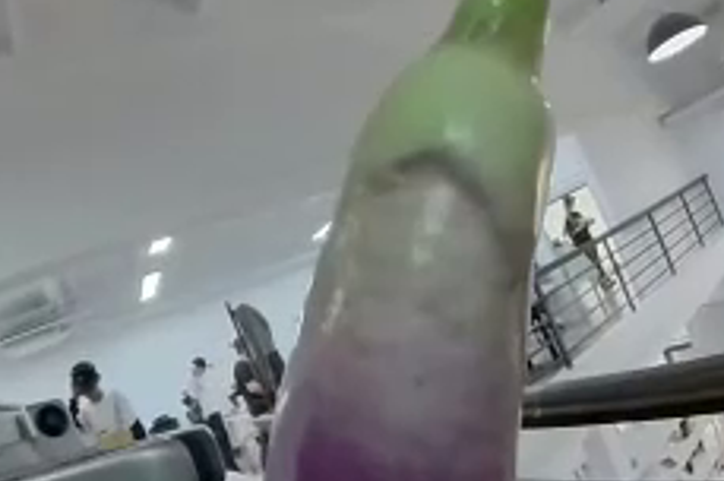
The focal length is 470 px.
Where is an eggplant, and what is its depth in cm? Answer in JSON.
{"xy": [396, 425], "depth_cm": 7.3}
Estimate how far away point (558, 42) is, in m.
4.508
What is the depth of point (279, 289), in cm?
619.3
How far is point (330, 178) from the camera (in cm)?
298.4
